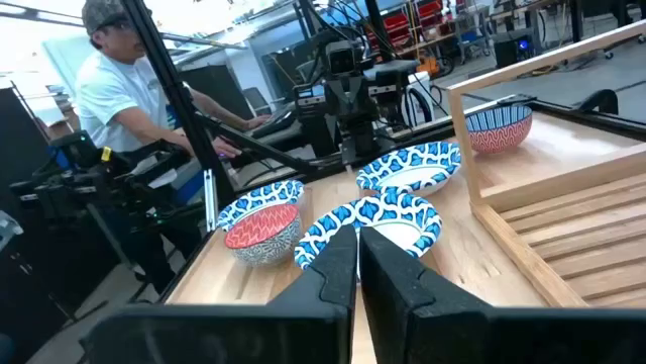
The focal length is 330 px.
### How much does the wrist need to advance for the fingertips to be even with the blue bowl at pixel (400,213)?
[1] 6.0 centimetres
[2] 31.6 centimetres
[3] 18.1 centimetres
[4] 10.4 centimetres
2

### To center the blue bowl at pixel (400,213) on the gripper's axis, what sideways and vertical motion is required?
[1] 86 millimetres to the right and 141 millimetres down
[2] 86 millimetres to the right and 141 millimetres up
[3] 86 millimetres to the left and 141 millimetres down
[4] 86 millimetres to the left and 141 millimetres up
1

